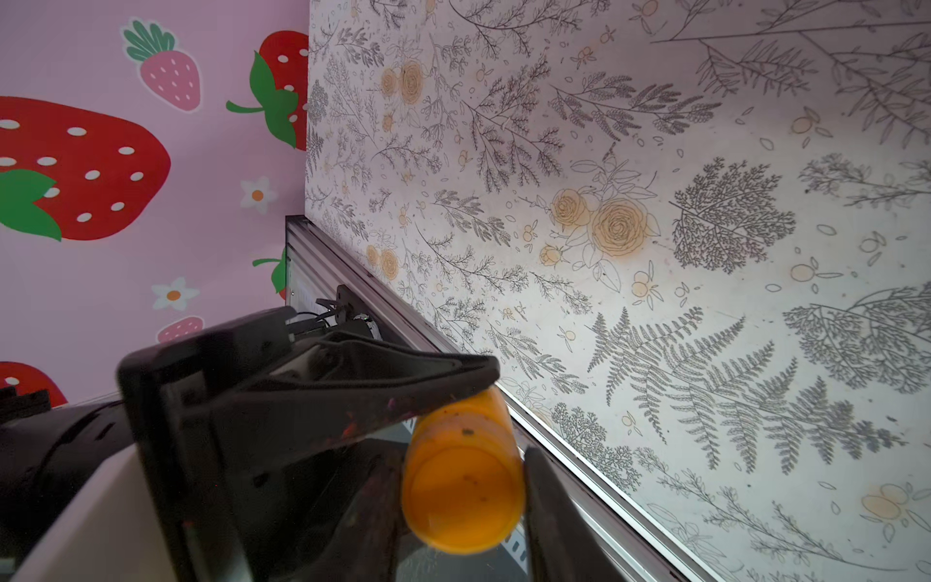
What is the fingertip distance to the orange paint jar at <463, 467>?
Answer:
1.4 centimeters
